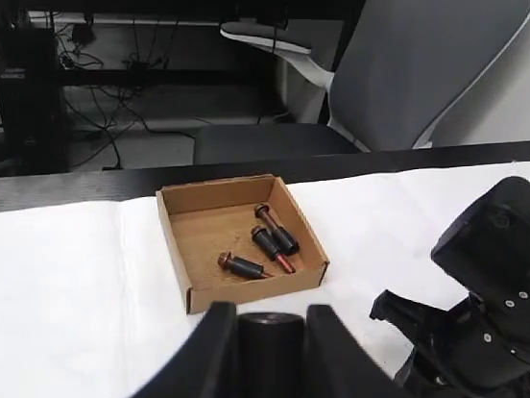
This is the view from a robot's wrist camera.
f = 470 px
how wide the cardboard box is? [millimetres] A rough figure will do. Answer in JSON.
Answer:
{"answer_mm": 158}
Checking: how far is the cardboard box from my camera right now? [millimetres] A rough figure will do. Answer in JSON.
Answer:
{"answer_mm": 583}
